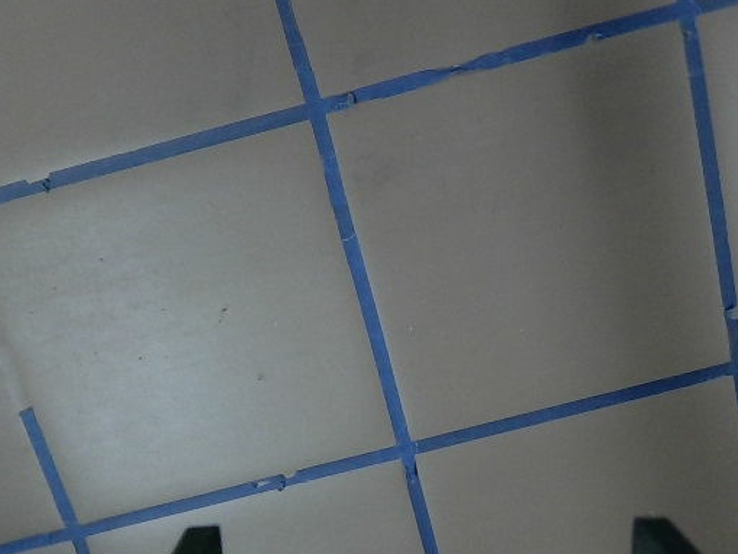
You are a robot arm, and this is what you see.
> Checking: how far is the point at (615,238) from my camera right now? (in cm) Return JSON.
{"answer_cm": 44.5}
> Give the 3D distance separating the point at (484,150) and the point at (690,41). (in cm) Return JSON.
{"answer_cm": 14.2}
> depth from camera for the point at (251,16)
(in cm) Return JSON.
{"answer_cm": 41.5}
> Tell me how far it is between the point at (615,238) and the point at (251,16). (in cm) Return JSON.
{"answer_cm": 27.1}
> Is the point at (690,41) less than 70 cm out from the lens? Return JSON.
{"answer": true}
> the depth at the point at (151,408)? (in cm) Return JSON.
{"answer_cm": 46.4}
